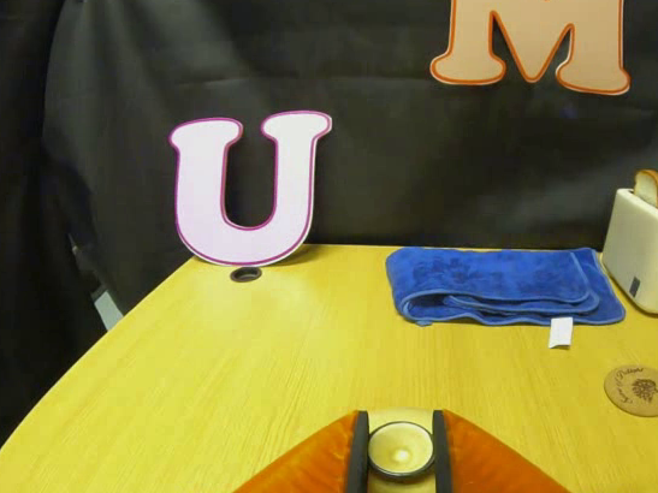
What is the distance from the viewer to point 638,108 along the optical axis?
432mm

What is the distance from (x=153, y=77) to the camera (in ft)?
1.976

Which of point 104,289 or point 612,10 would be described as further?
point 104,289

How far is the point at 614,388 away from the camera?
28.9 centimetres

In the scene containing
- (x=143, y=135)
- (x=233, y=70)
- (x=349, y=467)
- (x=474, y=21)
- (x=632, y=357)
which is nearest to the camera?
(x=349, y=467)

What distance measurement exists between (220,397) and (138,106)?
59.9cm

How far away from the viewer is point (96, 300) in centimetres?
80.9

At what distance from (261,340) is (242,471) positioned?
20.4cm

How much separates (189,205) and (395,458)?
0.648m

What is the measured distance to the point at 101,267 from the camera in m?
0.784

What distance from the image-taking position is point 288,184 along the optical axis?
0.644 metres

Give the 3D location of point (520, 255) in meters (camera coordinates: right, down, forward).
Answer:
(0.305, 0.016, 0.562)

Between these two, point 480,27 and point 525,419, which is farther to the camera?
point 480,27

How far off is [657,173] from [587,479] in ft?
1.537

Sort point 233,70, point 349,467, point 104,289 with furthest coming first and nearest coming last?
point 104,289 → point 233,70 → point 349,467

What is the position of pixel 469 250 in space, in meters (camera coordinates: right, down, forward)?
(0.246, 0.008, 0.644)

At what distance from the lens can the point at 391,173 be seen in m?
0.610

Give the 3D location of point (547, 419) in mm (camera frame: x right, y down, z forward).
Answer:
(194, 184, 280)

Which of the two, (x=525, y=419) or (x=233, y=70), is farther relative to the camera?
(x=233, y=70)

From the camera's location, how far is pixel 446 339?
42.4 centimetres

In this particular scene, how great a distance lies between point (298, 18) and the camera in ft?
1.689

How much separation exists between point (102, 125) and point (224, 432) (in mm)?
669

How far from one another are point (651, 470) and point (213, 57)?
85.2 centimetres
